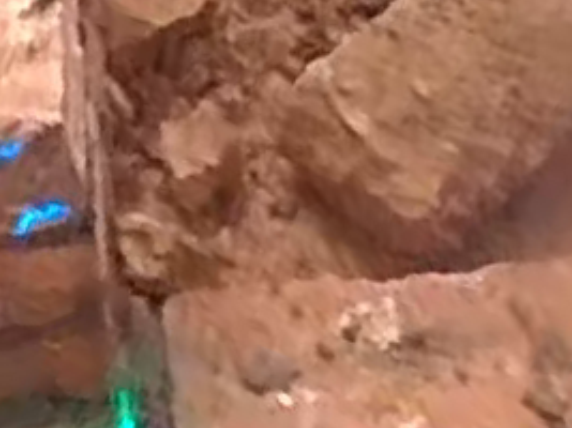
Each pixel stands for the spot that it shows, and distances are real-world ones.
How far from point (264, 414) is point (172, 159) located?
22.2cm

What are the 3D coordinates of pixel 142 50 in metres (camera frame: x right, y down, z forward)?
(-0.097, -0.111, 0.932)

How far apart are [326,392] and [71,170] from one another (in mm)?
281

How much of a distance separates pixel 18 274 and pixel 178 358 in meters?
0.222

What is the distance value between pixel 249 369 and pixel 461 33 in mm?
301

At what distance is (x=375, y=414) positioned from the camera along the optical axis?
701 millimetres

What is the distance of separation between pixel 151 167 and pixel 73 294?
383 mm

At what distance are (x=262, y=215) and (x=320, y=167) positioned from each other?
2.22 inches

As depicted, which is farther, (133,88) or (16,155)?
(133,88)

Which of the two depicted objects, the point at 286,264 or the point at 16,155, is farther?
the point at 286,264

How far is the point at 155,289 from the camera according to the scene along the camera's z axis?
837 millimetres

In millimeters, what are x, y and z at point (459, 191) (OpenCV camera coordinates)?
(104, -14, 848)

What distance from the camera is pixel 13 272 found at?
1.667ft

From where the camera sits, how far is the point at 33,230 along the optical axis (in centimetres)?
48.3

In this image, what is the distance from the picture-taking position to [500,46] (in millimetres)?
905

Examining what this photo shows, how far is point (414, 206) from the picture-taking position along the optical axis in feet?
2.737

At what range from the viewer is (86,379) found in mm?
588

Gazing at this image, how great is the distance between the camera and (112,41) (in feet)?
2.988

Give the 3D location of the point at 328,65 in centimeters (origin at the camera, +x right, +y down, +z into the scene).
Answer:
(2.6, -9.2, 86.3)

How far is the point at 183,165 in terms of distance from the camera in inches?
33.87
